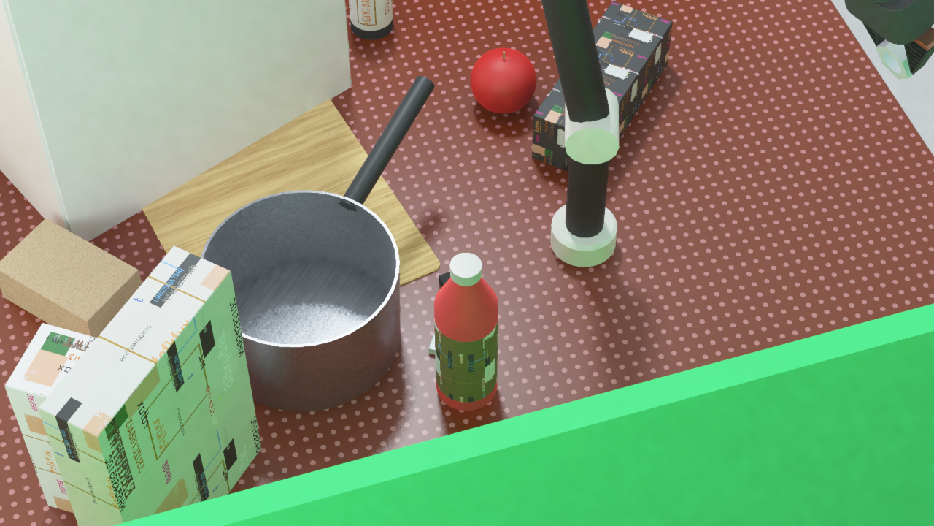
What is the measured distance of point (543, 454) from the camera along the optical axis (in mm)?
1097

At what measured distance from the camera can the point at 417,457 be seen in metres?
1.073

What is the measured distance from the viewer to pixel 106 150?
6.046 feet

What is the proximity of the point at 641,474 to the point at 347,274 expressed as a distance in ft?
2.530

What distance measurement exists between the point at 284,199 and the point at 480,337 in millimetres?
274

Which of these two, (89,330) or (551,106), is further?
(551,106)

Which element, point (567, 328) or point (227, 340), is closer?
point (227, 340)

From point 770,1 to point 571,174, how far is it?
0.492 meters

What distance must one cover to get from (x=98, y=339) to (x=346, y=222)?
0.406 m

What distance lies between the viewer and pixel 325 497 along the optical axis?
1055 mm

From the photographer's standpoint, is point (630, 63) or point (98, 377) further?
point (630, 63)

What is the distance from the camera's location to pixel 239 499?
1.054m

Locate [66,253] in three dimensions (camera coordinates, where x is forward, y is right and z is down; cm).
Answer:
(183.6, -42.1, -1.0)

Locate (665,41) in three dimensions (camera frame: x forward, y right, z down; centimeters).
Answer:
(203.2, 23.1, -25.7)

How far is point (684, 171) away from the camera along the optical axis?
6.481ft

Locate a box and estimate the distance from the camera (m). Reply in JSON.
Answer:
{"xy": [66, 280], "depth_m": 1.813}

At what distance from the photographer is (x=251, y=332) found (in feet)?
5.997

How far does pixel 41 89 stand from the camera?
1.725m
